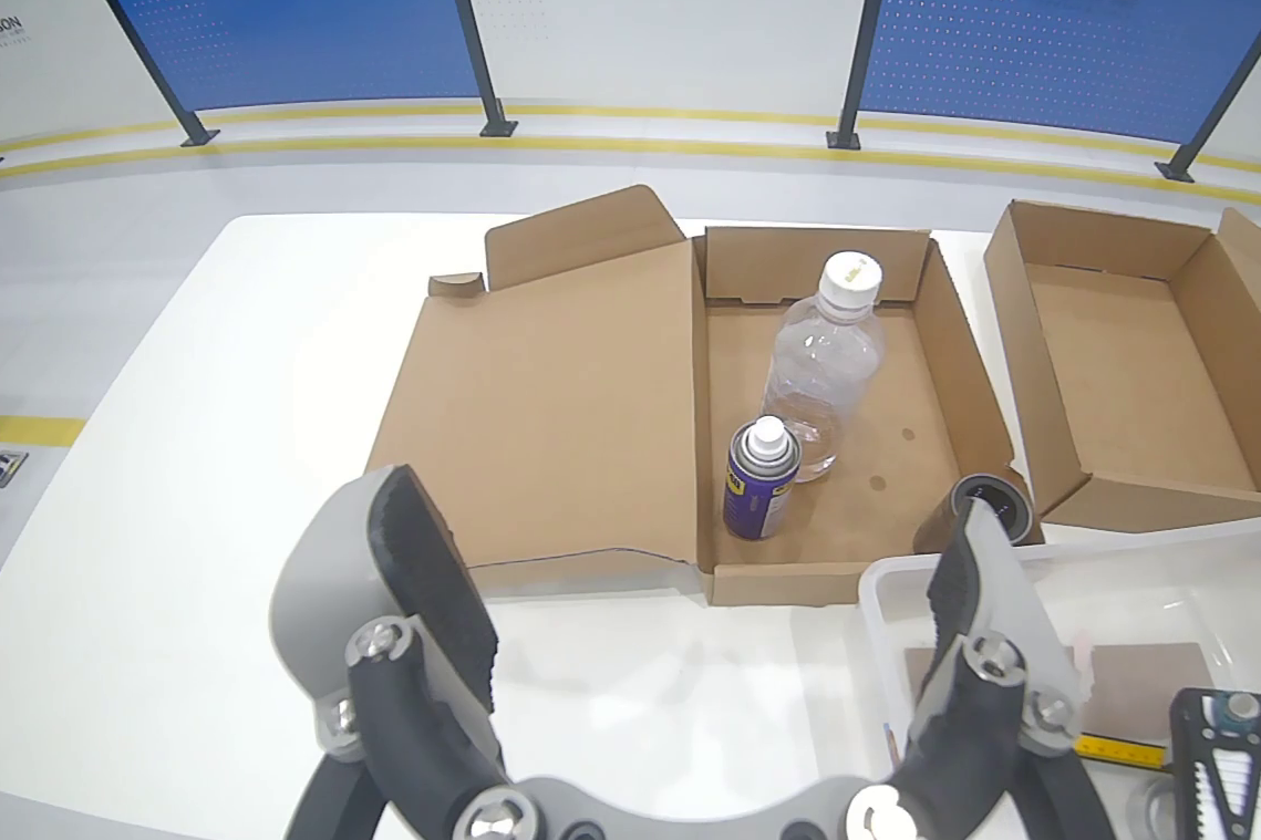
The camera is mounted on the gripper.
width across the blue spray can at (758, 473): 4.1 centimeters
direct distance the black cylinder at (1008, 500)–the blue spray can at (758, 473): 16.5 centimeters
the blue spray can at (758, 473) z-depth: 31.6 centimeters
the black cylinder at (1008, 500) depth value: 33.6 centimeters
